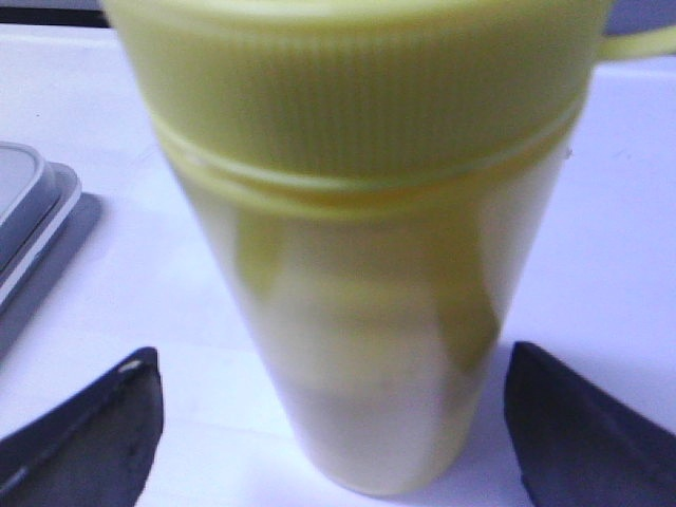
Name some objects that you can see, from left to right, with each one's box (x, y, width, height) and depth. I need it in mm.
gray plastic case: [0, 142, 80, 165], 233 mm
yellow lidded plastic bottle: [105, 0, 507, 494], 74 mm

